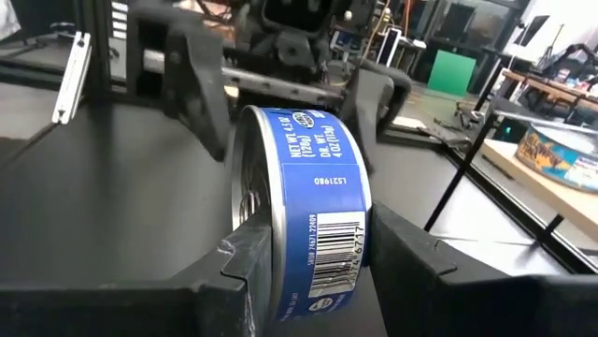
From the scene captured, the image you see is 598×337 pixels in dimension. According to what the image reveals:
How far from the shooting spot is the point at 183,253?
0.967 feet

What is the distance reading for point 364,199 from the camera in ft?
0.292

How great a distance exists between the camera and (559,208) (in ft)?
0.837

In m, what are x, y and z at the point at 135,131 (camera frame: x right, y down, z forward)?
(-0.253, -0.055, 0.473)

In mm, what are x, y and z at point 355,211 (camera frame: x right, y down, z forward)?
(16, 12, 87)

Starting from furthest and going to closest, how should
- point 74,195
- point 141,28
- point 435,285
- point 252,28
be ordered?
1. point 74,195
2. point 252,28
3. point 141,28
4. point 435,285

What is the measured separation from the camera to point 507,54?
357.0 cm

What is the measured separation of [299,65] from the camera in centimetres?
20.9

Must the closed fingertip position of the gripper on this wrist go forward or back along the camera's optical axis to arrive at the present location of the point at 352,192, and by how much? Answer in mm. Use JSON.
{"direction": "back", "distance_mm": 22}

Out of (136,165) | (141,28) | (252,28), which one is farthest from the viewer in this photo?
(136,165)

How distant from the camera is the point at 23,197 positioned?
0.308 metres

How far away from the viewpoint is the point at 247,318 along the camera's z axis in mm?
61

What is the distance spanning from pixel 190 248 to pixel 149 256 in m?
0.036

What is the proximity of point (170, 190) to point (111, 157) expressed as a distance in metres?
0.104

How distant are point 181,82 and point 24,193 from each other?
0.884ft

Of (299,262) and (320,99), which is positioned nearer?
(299,262)

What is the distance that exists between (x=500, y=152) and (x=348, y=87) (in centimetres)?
21.9

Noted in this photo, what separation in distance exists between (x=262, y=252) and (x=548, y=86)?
13.111 feet

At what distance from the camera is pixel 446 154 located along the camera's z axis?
0.696 metres

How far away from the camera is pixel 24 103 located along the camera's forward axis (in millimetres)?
467

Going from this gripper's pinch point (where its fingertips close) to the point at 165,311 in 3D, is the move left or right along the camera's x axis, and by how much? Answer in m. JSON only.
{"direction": "left", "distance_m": 0.026}

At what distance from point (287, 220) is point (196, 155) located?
40.4 cm

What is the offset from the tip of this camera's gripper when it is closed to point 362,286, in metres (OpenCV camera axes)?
(0.054, 0.104, 0.201)

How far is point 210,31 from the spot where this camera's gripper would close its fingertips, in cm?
12.1

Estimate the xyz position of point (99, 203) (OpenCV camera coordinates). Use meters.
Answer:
(-0.213, 0.039, 0.324)

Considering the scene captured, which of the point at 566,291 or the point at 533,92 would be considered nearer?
the point at 566,291

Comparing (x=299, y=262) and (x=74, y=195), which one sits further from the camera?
(x=74, y=195)
